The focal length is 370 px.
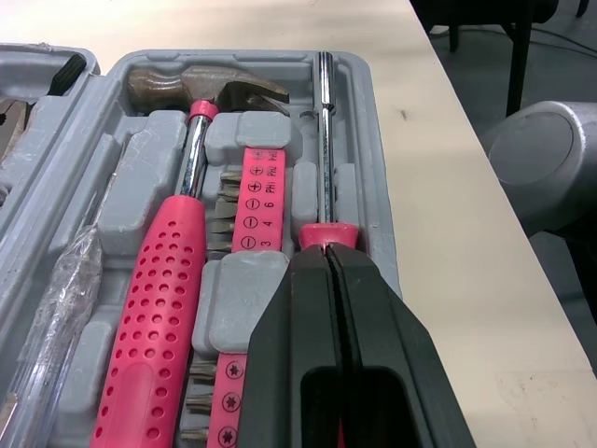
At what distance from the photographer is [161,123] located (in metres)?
0.157

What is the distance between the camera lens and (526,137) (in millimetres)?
262

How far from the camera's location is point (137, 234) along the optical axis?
124 millimetres

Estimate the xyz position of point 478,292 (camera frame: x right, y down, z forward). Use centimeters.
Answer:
(5.9, 2.1, 12.1)

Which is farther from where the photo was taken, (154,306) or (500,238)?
(500,238)

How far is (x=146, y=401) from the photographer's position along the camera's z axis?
92 mm

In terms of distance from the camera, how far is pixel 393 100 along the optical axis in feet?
0.569

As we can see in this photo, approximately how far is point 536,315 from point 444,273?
1.21 inches

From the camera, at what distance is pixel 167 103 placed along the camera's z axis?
0.169m

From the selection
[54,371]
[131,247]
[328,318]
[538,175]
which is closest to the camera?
[328,318]

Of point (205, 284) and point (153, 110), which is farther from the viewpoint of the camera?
point (153, 110)

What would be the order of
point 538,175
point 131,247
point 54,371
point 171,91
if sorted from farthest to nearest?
point 538,175 → point 171,91 → point 131,247 → point 54,371

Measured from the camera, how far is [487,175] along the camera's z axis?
14.9 centimetres

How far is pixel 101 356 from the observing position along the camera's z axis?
106 mm

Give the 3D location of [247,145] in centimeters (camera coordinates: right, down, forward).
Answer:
(-1.9, -3.2, 14.3)

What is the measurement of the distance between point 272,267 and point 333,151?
0.186 feet

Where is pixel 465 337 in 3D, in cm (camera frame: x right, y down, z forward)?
(5.2, 3.4, 11.3)

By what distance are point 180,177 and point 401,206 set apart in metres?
0.084

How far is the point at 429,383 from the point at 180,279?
7.8cm

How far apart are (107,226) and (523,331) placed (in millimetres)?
140

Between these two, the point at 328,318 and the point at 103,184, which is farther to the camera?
the point at 103,184

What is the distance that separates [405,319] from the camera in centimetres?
6.7
